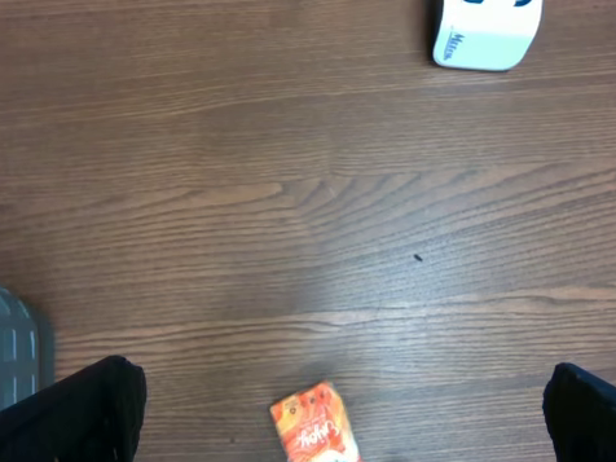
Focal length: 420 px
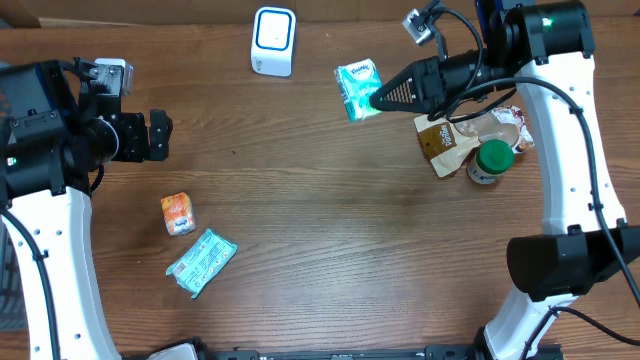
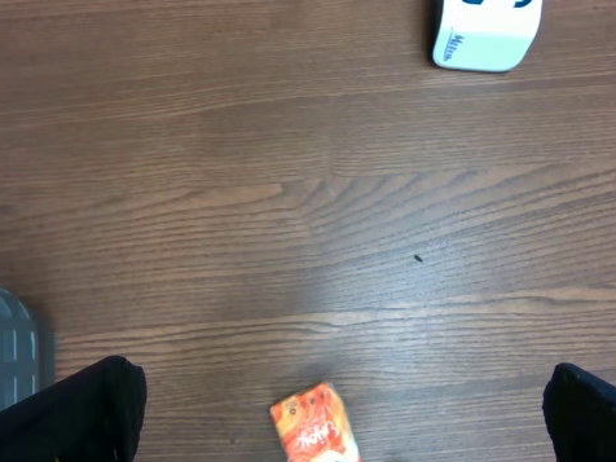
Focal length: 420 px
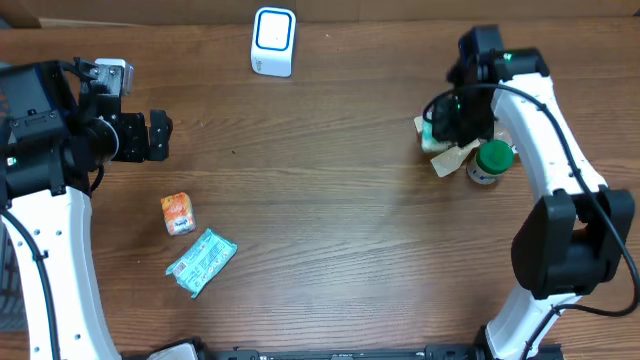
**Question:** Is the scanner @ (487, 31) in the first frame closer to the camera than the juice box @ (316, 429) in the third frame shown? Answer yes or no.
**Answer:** No.

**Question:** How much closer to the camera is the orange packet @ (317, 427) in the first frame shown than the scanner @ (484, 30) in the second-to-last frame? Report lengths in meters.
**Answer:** 0.063

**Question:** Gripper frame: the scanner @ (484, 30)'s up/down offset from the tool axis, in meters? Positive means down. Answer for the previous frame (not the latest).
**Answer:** -0.072

